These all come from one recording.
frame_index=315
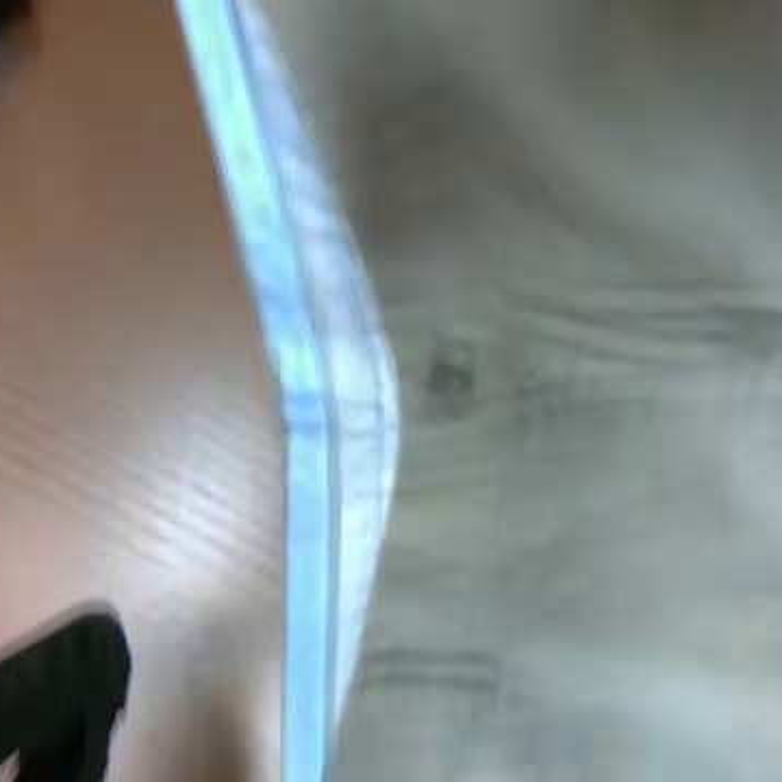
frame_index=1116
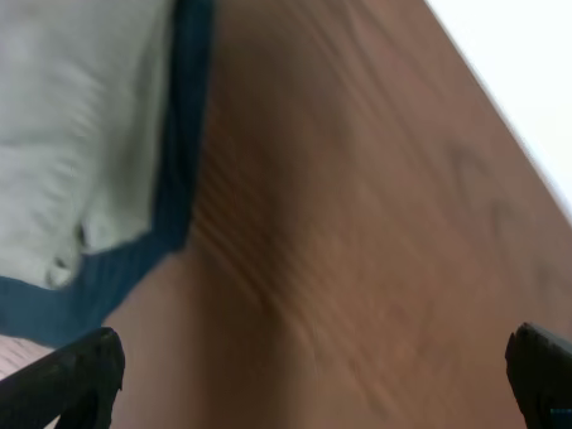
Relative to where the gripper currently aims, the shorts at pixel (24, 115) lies 14 centimetres left and 2 centimetres up.
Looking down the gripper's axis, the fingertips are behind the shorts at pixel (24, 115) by 12 centimetres.
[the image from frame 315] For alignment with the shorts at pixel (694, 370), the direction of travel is right.
